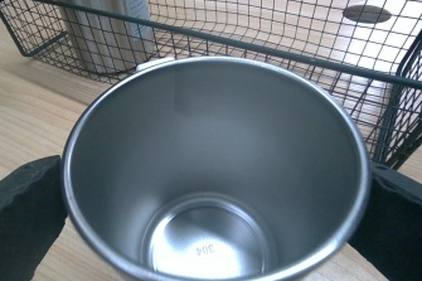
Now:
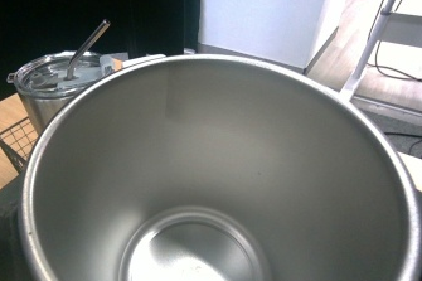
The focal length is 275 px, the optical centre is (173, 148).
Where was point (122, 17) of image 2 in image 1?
out of view
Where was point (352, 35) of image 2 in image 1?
out of view
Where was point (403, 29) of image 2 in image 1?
out of view
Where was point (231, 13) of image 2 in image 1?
out of view
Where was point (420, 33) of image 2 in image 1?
out of view
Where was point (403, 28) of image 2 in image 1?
out of view
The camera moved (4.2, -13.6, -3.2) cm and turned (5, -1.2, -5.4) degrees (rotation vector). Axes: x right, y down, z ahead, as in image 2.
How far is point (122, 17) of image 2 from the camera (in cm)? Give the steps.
Same point in image 1: out of view, so can't triangulate
Estimated depth ~ 136.8 cm
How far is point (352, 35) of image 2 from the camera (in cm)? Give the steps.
Same point in image 1: out of view, so can't triangulate
Estimated depth ~ 208.2 cm
